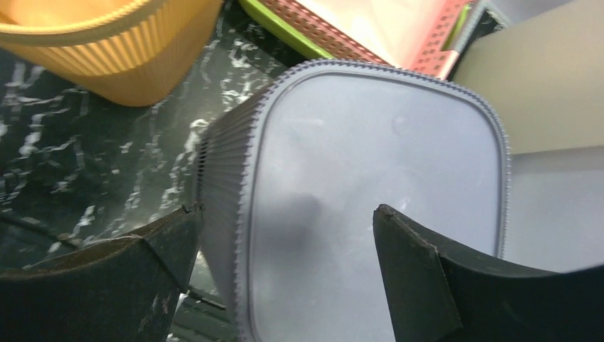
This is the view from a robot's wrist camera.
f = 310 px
[request] For alignment with the beige bin located at (x=122, y=45), would you move the gripper left or right? Use a full sentence.
[reply] The beige bin located at (x=122, y=45) lies to the gripper's left.
[request] For alignment with the grey bin located at (x=359, y=135), would you move the gripper left or right? Use a full sentence.
[reply] The grey bin located at (x=359, y=135) lies to the gripper's right.
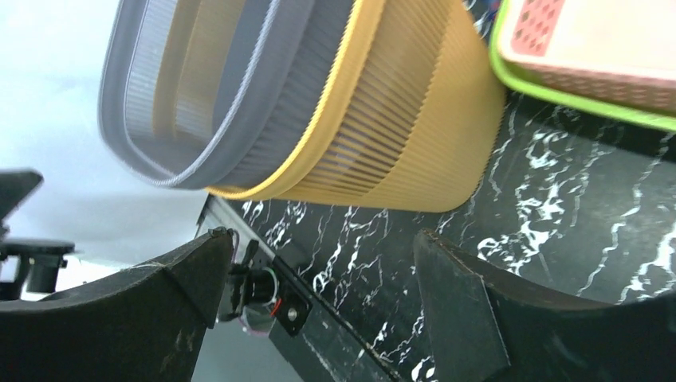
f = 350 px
[request] For alignment with the green tray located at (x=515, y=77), would you move the gripper left or right? Tell me briefly.
[reply] The green tray lies to the gripper's right.
[request] For alignment with the pink perforated basket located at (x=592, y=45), would you move the gripper left or right? Tell me briefly.
[reply] The pink perforated basket lies to the gripper's right.
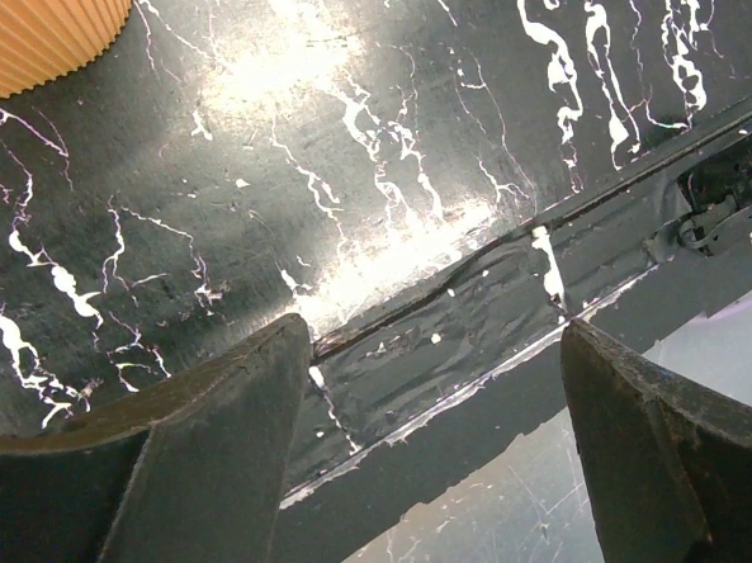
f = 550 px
[request] For alignment with the beige bin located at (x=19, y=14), would you move the gripper left or right? Tell me briefly.
[reply] The beige bin lies to the gripper's left.
